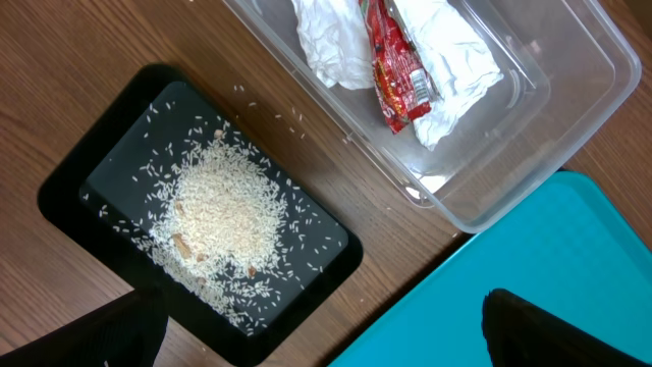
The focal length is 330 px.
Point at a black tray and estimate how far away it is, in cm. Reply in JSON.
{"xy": [89, 184], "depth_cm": 34.0}
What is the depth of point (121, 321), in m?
0.075
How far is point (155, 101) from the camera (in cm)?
33.0
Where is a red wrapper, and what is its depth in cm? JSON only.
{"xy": [403, 90], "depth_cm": 32.2}
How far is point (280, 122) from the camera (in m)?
0.344
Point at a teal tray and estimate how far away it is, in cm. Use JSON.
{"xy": [562, 253], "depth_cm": 38.3}
